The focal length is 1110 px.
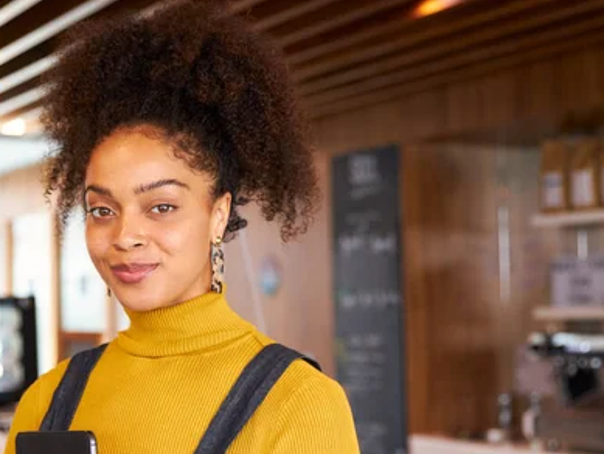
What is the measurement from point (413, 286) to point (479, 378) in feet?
2.02

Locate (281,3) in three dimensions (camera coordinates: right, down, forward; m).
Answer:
(-0.07, -0.78, 3.89)

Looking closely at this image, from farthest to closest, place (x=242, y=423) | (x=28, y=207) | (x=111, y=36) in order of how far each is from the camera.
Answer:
(x=28, y=207) > (x=111, y=36) > (x=242, y=423)

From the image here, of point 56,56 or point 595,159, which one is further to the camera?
point 595,159

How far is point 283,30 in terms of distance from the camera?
13.8 ft

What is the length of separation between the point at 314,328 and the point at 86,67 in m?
4.86

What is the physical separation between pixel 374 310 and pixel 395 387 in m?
0.40

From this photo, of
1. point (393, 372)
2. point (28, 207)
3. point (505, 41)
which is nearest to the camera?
point (505, 41)

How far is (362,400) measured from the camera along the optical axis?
5665mm

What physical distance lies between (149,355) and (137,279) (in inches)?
3.9

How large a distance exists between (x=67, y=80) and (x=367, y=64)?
3504 mm

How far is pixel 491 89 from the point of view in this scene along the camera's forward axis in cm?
500

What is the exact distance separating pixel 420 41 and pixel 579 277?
4.79 feet

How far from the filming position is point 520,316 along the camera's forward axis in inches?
226

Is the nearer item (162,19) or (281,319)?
(162,19)

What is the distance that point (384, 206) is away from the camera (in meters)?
5.56

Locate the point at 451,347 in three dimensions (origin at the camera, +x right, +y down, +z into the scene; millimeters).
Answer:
(740, 598, 5541)

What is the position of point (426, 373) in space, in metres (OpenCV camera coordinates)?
(0.61, 0.72, 5.46)

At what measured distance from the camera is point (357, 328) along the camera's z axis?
224 inches

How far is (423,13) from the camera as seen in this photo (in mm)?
3901

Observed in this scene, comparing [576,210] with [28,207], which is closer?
[576,210]

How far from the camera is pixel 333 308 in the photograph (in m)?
5.90

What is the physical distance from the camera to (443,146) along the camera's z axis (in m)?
5.55
